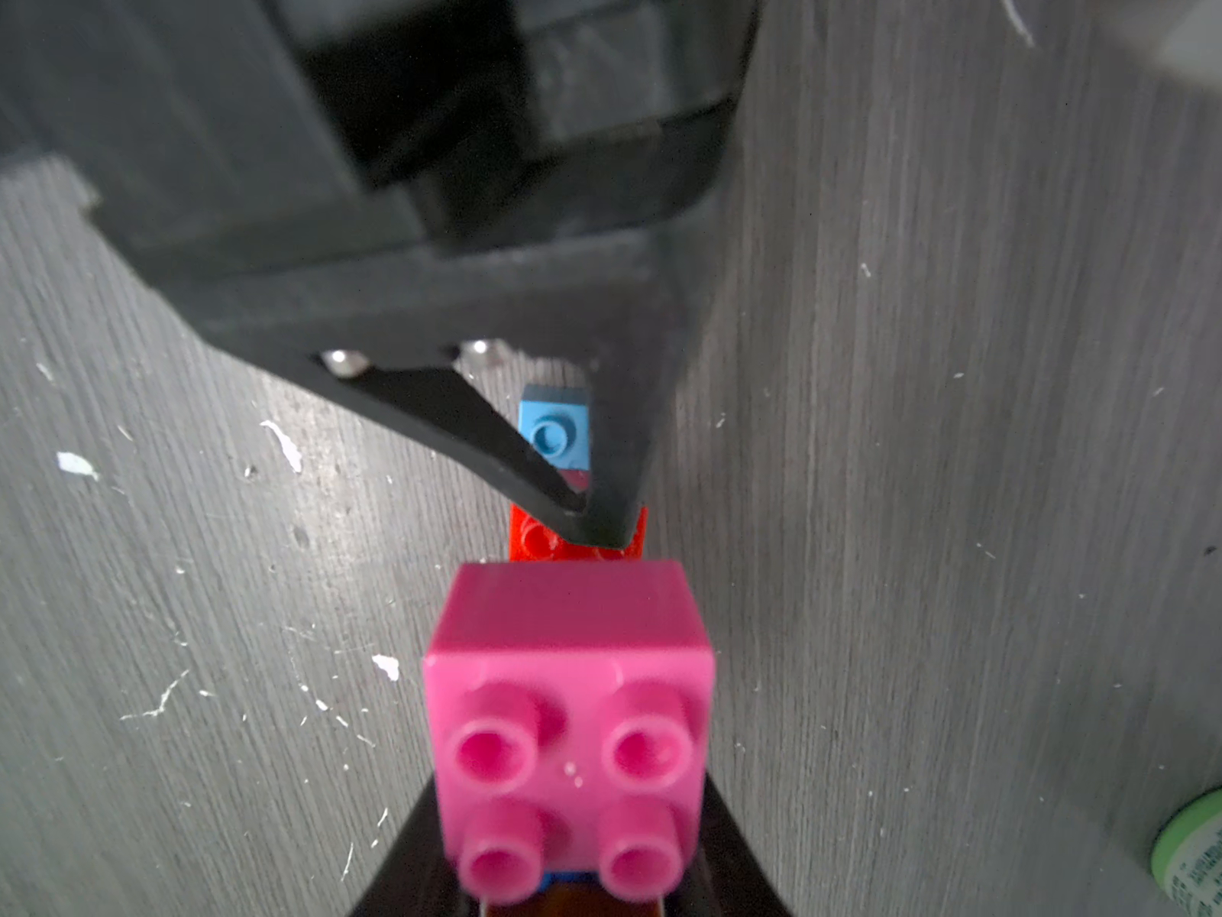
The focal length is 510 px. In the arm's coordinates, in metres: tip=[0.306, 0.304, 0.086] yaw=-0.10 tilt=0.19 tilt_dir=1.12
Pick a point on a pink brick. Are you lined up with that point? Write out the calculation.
Pink brick: pixel (567, 663)
Where the gripper would land: (580, 566)
Offset right in the image ~ -0.005 m
Offset up in the image ~ 0.040 m (measured in the arm's xy plane; from this camera angle, the point appears below the landing spot)
Image right, in the arm's axes = (cos(yaw), sin(yaw)) = (cos(-0.10), sin(-0.10)) = (0.995, -0.100)
Image up, in the arm's axes = (-sin(yaw), cos(yaw)) = (0.100, 0.995)
Move = offset right * image right + offset up * image up = -0.005 * (0.995, -0.100) + 0.040 * (0.100, 0.995) = (-0.001, 0.040) m
New position = tip + move = (0.306, 0.304) + (-0.001, 0.040) = (0.305, 0.344) m
Distance to move = sqrt((-0.001)**2 + 0.040**2) = 0.040 m
Lined up (within 0.02 m)? 0.040 >= 0.02, so no
